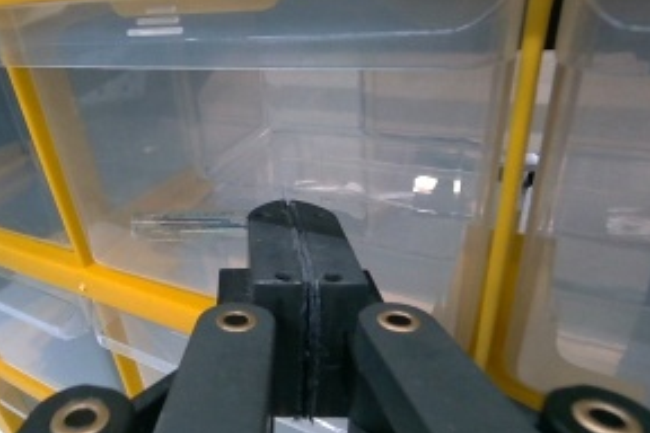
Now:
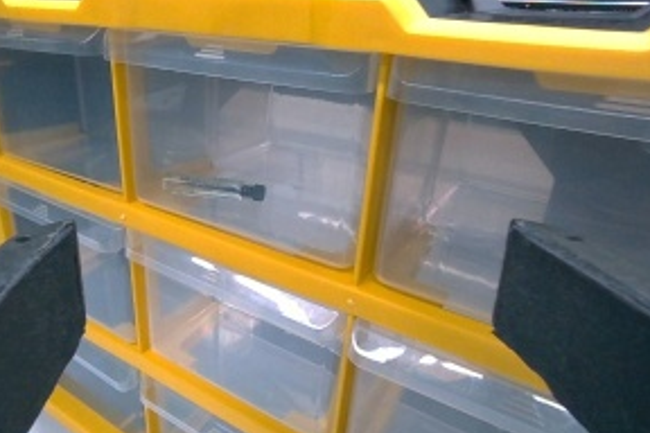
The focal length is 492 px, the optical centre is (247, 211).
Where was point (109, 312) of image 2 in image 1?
hidden
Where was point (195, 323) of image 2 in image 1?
hidden
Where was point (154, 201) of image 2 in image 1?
[119, 263]
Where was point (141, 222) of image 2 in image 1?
[108, 294]
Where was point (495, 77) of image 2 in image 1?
out of view
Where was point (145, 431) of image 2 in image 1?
out of view
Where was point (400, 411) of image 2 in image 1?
out of view
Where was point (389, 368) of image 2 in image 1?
out of view
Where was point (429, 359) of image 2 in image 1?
out of view
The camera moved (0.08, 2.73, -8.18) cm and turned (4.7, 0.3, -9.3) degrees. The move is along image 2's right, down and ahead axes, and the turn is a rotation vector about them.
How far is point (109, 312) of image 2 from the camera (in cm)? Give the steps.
In image 1: hidden, so can't triangulate
Depth by eye: about 29.5 cm
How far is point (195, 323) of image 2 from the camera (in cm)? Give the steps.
In image 1: hidden, so can't triangulate
Depth by eye: about 25.5 cm
